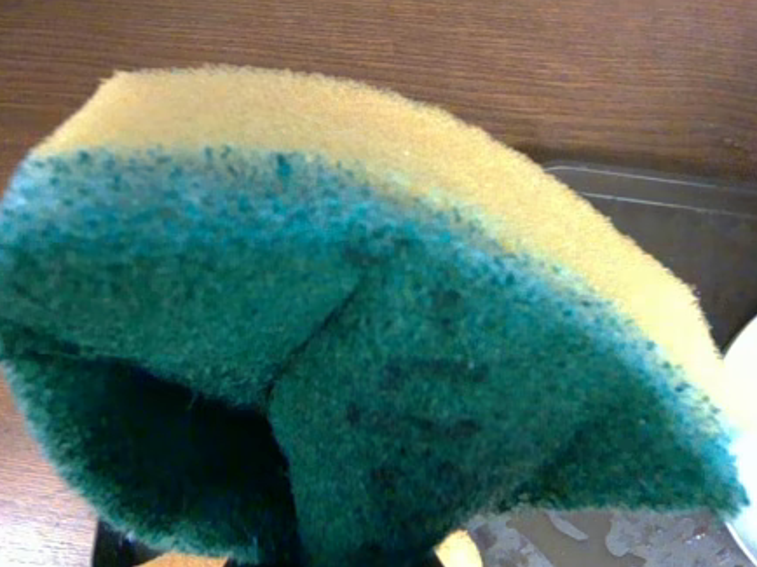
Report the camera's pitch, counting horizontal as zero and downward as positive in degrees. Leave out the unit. 86
